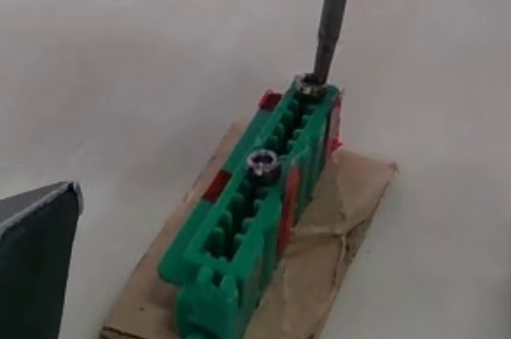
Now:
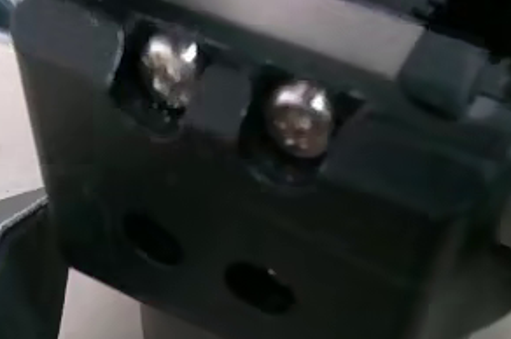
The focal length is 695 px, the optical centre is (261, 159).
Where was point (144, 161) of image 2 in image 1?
moved
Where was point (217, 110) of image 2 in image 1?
moved
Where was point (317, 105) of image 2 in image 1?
moved
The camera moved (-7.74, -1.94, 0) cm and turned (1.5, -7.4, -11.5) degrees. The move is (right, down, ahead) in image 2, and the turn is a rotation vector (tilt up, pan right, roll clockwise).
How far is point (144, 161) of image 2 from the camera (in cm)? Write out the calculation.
In image 1: it moved, so can't triangulate
Depth ≈ 5.8 cm
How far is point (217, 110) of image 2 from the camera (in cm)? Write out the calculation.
In image 1: it moved, so can't triangulate
Depth ≈ 5.3 cm
